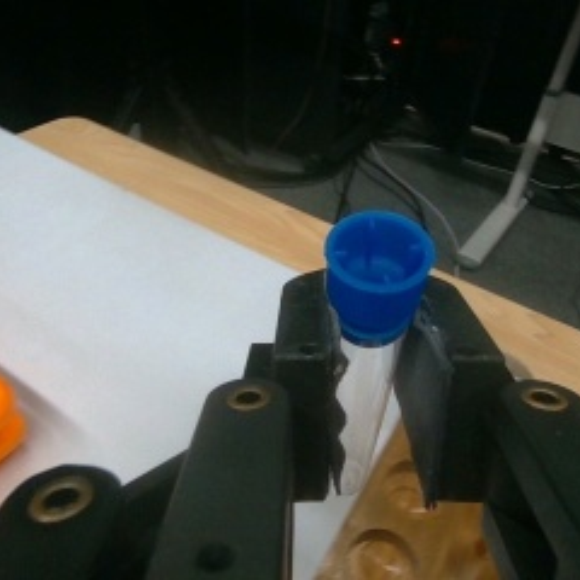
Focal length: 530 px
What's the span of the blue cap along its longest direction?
close to 19 millimeters

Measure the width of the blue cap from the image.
13 millimeters

